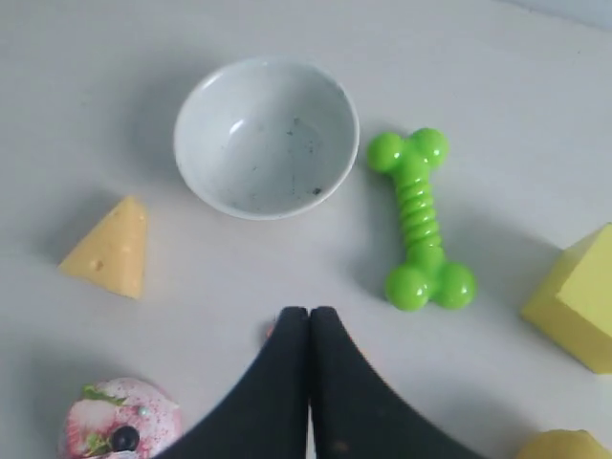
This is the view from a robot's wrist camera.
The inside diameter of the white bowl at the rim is 12 centimetres.
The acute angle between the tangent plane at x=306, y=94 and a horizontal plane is 70 degrees.
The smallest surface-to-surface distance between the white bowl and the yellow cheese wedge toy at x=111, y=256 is 4 centimetres.
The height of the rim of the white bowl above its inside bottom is 5 centimetres.
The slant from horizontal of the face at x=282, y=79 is 72 degrees.
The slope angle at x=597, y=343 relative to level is 88 degrees.
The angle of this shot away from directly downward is 18 degrees.
